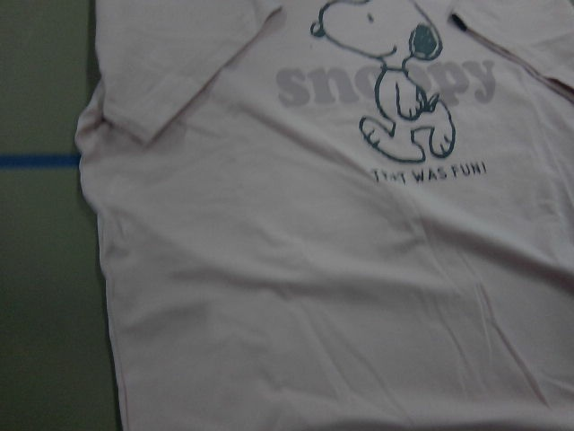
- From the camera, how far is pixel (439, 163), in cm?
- 33.8 cm
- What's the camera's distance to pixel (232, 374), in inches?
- 10.1 in
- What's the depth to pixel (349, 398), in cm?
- 27.0 cm
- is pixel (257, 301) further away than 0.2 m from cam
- Yep
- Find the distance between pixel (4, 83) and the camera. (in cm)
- 27.4 cm
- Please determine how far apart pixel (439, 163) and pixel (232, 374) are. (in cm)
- 22.6 cm
